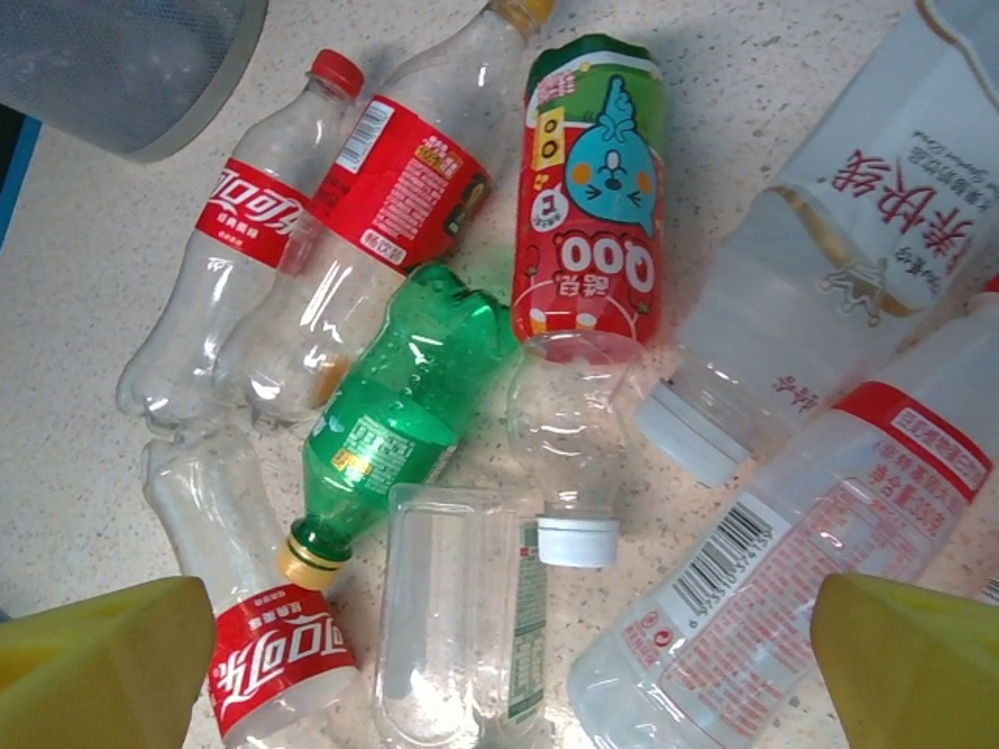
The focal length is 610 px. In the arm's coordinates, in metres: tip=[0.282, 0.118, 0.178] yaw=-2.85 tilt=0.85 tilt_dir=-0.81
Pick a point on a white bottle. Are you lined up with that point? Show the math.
White bottle: at (845, 253)
Spot straight below the gripper: (679, 577)
Offset right in the image ≈ 0.058 m
Offset up in the image ≈ 0.090 m
Image right, in the arm's axes = (cos(yaw), sin(yaw)) = (cos(-2.85), sin(-2.85)) = (-0.958, -0.287)
Image up, in the arm's axes = (-sin(yaw), cos(yaw)) = (0.287, -0.958)
Move = offset right × image right + offset up × image up = 0.058 × (-0.958, -0.287) + 0.090 × (0.287, -0.958) = (-0.030, -0.103) m
New position = tip + move = (0.282, 0.118) + (-0.030, -0.103) = (0.252, 0.015) m
Distance to move = √((-0.030)² + (-0.103)²) = 0.107 m
Lined up (within 0.02 m)? 0.107 ≥ 0.02, so no
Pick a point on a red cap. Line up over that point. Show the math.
Red cap: at (331, 66)
Spot straight below the gripper: (679, 577)
Offset right in the image ≈ -0.174 m
Offset up in the image ≈ 0.278 m
Image right, in the arm's axes = (cos(yaw), sin(yaw)) = (cos(-2.85), sin(-2.85)) = (-0.958, -0.287)
Image up, in the arm's axes = (-sin(yaw), cos(yaw)) = (0.287, -0.958)
Move = offset right × image right + offset up × image up = -0.174 × (-0.958, -0.287) + 0.278 × (0.287, -0.958) = (0.246, -0.216) m
New position = tip + move = (0.282, 0.118) + (0.246, -0.216) = (0.528, -0.098) m
Distance to move = √(0.246² + (-0.216)²) = 0.327 m
Already lined up (within 0.02 m)? 0.327 ≥ 0.02, so no
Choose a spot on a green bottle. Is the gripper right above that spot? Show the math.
Green bottle: at (394, 422)
Spot straight below the gripper: (679, 577)
Offset right in the image ≈ -0.113 m
Offset up in the image ≈ 0.061 m
Image right, in the arm's axes = (cos(yaw), sin(yaw)) = (cos(-2.85), sin(-2.85)) = (-0.958, -0.287)
Image up, in the arm's axes = (-sin(yaw), cos(yaw)) = (0.287, -0.958)
Move = offset right × image right + offset up × image up = -0.113 × (-0.958, -0.287) + 0.061 × (0.287, -0.958) = (0.126, -0.026) m
New position = tip + move = (0.282, 0.118) + (0.126, -0.026) = (0.408, 0.092) m
Distance to move = √(0.126² + (-0.026)²) = 0.129 m
Lined up (within 0.02 m)? 0.129 ≥ 0.02, so no
